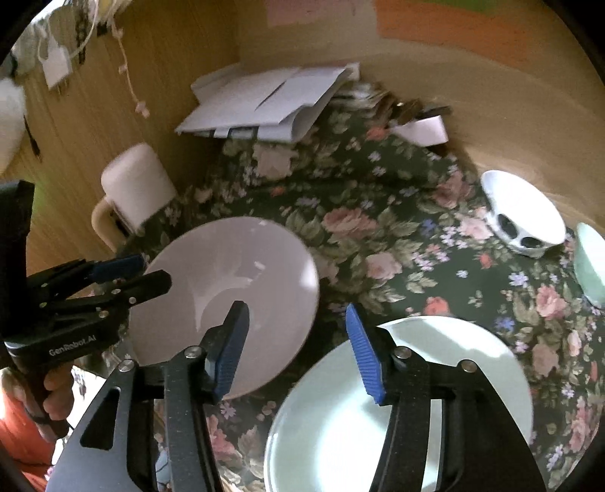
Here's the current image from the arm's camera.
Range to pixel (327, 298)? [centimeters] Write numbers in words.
Twenty centimetres

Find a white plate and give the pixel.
(235, 280)

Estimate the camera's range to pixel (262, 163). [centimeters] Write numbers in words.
Twenty-eight centimetres

